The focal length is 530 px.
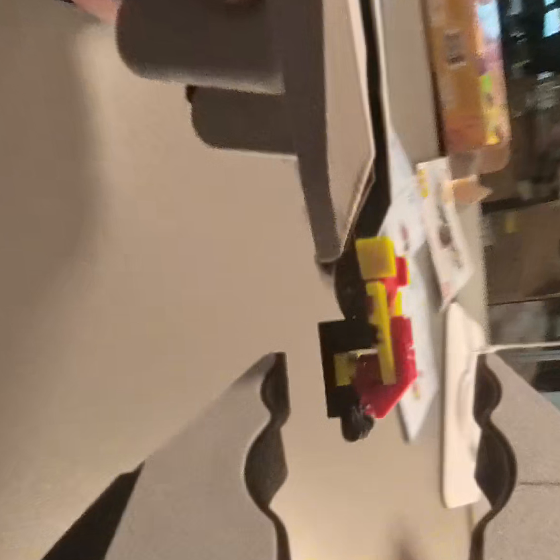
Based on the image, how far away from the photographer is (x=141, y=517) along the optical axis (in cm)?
8.3

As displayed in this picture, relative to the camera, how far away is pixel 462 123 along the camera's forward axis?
57.7 cm

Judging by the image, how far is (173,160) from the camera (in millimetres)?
256

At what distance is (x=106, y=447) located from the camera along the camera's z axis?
20.1 cm

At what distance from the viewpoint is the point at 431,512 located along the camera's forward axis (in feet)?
1.54

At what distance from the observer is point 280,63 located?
135mm

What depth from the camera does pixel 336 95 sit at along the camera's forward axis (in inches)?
5.02

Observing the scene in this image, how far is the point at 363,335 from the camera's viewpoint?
128mm

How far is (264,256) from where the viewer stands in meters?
0.30
